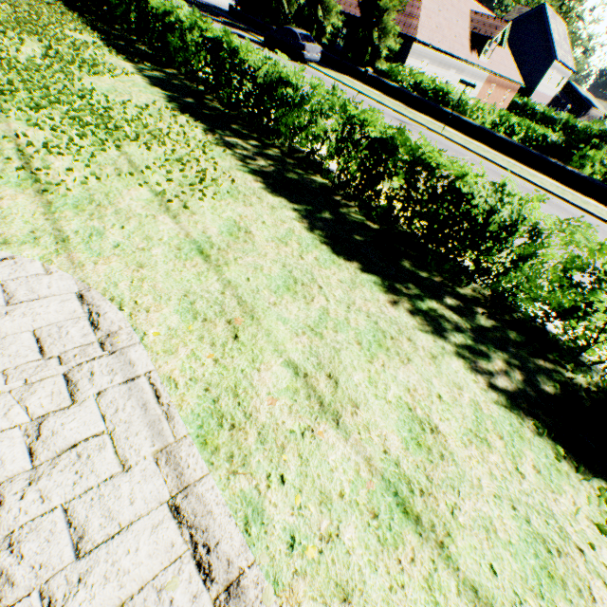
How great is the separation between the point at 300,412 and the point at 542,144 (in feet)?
70.7

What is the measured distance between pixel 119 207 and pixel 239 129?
5.36 m

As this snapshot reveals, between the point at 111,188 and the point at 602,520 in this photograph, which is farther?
the point at 111,188

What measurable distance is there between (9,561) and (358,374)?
3.20 m

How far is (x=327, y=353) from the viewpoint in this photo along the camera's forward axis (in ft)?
12.5

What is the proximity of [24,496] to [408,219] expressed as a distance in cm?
609

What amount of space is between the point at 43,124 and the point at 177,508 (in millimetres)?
7352

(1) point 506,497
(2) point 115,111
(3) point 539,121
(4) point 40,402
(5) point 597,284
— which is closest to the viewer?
(4) point 40,402

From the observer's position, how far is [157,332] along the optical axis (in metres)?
3.35

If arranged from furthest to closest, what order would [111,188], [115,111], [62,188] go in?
[115,111] > [111,188] > [62,188]

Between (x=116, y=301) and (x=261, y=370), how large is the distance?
6.12 feet

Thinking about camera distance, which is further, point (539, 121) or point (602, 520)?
point (539, 121)

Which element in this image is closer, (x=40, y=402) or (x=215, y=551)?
(x=215, y=551)

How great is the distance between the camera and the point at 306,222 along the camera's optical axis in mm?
5996

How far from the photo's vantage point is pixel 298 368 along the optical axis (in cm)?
354

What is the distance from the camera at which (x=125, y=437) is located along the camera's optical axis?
2.57 metres

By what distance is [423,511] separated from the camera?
281 centimetres

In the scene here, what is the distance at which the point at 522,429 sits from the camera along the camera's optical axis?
12.5 feet

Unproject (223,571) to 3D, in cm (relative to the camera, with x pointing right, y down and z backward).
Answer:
(-57, 191, -216)

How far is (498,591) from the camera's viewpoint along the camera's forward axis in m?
2.54

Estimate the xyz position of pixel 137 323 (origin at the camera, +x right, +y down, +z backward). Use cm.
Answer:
(-184, 23, -338)

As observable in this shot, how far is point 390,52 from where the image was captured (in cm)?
2270

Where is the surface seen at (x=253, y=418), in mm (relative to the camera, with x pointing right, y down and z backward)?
(-490, 1135, -2988)
